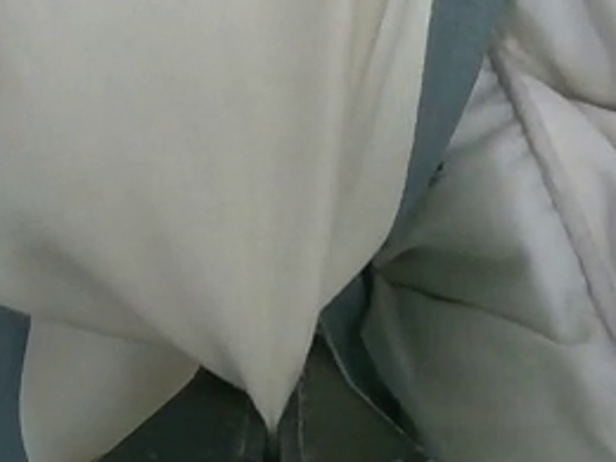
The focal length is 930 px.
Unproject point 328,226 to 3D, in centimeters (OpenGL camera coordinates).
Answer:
(0.2, 0.1, -11.6)

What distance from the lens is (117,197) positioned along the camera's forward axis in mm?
117

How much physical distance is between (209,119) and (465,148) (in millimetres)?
57

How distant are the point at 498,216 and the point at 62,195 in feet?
0.227

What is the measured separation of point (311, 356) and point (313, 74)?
0.036 meters

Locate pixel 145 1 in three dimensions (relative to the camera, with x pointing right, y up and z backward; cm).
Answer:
(-2.1, 2.9, -11.7)

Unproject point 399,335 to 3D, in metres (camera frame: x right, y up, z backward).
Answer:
(0.016, -0.018, -0.162)

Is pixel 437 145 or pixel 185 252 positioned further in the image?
pixel 437 145

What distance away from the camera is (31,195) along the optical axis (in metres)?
0.122

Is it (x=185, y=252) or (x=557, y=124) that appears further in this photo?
(x=557, y=124)

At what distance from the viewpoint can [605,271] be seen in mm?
141

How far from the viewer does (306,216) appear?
11.3 centimetres

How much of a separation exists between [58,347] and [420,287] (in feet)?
0.202

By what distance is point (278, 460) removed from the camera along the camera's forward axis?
0.289ft

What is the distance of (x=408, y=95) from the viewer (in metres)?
0.136

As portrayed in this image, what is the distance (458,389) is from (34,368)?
71 millimetres

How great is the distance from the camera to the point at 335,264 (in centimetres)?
12.3

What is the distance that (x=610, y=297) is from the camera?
140 millimetres

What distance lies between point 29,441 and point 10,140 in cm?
5.9

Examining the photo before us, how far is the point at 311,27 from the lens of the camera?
0.115 meters
